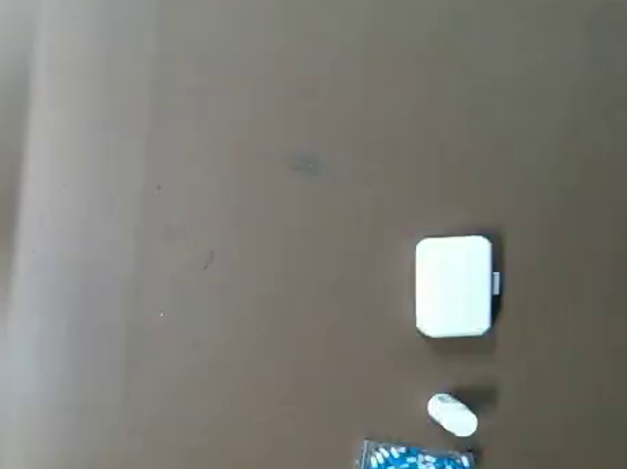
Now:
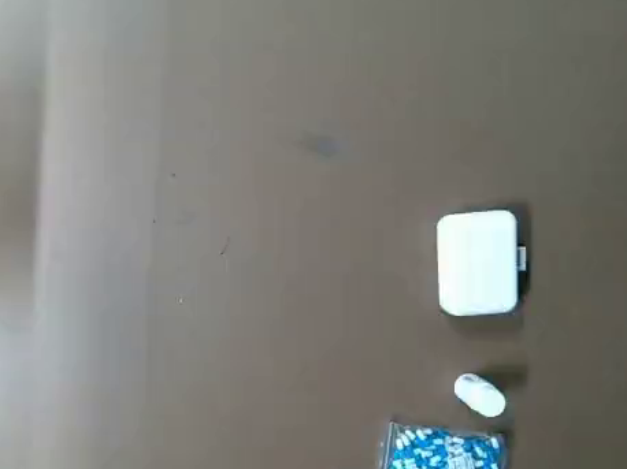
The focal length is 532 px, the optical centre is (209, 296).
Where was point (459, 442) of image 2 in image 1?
[431, 460]
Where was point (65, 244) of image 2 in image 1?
[44, 252]
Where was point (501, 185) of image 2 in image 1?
[477, 211]
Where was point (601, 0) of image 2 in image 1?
[574, 40]
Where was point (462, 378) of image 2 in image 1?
[435, 398]
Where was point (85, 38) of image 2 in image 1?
[73, 46]
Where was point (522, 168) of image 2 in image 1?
[498, 196]
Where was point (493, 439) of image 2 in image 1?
[464, 458]
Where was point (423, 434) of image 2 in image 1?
[397, 452]
